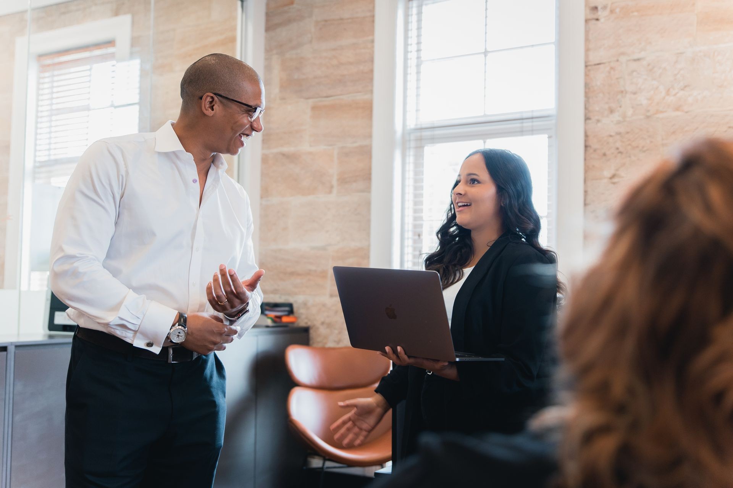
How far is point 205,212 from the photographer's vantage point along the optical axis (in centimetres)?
194

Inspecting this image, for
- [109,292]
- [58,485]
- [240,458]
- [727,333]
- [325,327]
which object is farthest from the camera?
[325,327]

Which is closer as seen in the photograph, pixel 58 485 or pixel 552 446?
pixel 552 446

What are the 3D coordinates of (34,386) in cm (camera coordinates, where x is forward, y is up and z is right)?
(220, -51, -119)

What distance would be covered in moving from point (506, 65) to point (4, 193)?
103 inches

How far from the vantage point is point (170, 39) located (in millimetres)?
3537

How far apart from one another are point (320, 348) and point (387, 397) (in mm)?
1393

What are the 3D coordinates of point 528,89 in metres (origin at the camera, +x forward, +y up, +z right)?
(3.44, 0.86, 0.90)

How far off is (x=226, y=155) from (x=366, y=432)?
99.4 inches

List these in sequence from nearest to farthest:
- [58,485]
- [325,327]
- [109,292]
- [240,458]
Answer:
[109,292] < [58,485] < [240,458] < [325,327]

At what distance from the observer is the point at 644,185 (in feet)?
1.91

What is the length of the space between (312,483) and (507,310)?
2261mm

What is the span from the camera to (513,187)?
2070 millimetres

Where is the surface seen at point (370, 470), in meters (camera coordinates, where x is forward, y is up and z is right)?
(3.50, -1.29, 0.02)

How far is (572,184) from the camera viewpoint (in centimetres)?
313

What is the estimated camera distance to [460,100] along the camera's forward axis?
3.62 metres

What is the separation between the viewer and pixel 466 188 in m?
2.13

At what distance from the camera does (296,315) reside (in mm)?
3787

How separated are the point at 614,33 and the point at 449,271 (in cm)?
180

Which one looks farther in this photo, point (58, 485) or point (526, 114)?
point (526, 114)

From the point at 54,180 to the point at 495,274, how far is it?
2.04 metres

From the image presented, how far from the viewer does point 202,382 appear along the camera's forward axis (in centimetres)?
180

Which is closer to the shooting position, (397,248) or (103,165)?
(103,165)
